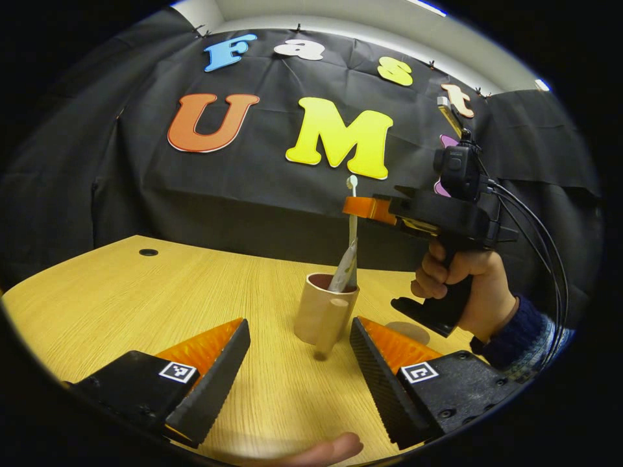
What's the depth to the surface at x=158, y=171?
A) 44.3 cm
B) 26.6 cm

A)

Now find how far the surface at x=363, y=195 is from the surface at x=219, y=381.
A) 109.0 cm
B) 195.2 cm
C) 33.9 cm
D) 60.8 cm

D)

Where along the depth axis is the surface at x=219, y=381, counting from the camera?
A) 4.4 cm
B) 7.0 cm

B)

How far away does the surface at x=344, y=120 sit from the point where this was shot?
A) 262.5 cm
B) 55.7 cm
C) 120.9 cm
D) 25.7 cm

B)

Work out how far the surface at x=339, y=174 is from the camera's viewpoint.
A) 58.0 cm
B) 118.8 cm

A)

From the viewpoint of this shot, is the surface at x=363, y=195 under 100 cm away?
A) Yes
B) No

A)

